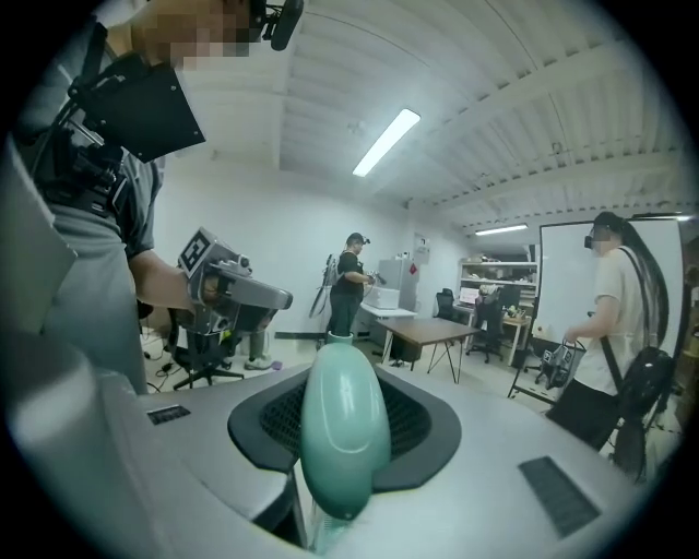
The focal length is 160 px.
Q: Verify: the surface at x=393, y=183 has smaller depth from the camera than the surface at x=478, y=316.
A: no
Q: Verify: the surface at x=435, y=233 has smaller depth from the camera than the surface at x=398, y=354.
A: no
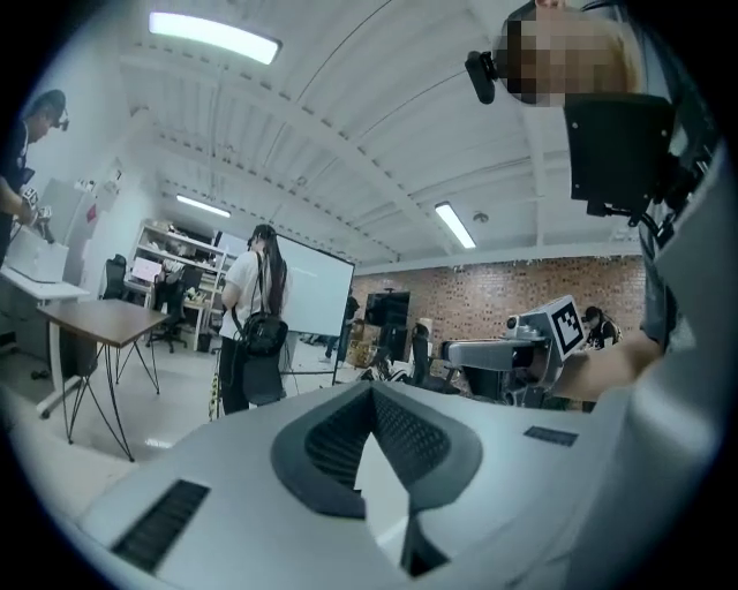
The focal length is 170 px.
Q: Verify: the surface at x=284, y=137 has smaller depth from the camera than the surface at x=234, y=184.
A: yes
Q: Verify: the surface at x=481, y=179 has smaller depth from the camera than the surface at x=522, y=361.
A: no
